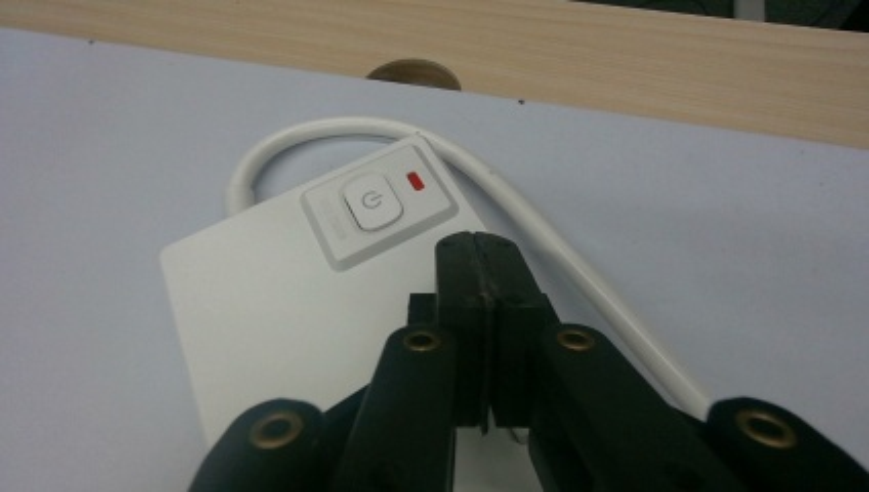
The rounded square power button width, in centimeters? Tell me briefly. It measures about 1.2 centimetres.
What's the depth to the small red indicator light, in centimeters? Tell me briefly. I'd estimate 12.7 centimetres.
